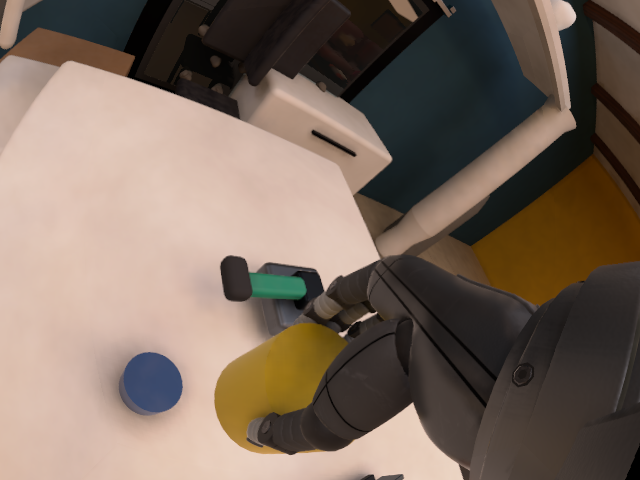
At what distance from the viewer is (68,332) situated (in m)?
0.261

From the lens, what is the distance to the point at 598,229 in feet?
11.948

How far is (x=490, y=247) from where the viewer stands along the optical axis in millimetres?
5190

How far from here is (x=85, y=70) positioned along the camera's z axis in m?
0.476

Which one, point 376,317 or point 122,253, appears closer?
point 376,317

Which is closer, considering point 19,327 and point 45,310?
point 19,327

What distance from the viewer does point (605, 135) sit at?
2882mm

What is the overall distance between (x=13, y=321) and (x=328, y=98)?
1.590 m

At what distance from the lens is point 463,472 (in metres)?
1.559

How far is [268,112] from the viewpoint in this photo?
114.5cm

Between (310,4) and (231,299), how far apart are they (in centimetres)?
101.2

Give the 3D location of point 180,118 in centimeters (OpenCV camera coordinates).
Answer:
(-33.5, -29.2, 62.7)

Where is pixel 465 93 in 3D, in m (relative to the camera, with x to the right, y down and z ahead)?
(1.249, -1.257, 2.155)

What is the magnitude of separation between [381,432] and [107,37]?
2020 millimetres

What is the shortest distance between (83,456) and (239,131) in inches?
30.97

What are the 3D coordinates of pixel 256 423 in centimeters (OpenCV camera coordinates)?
(-2.7, 7.7, 10.8)

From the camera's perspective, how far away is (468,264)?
4584 mm

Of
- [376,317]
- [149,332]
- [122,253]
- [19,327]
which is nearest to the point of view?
[376,317]

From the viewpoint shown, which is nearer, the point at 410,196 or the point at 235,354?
the point at 235,354

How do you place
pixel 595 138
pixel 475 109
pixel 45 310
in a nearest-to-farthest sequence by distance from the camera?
pixel 45 310, pixel 475 109, pixel 595 138

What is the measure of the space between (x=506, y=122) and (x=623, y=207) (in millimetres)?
3454

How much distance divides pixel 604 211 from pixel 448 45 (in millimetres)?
4569

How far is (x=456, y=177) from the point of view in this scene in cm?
210.2
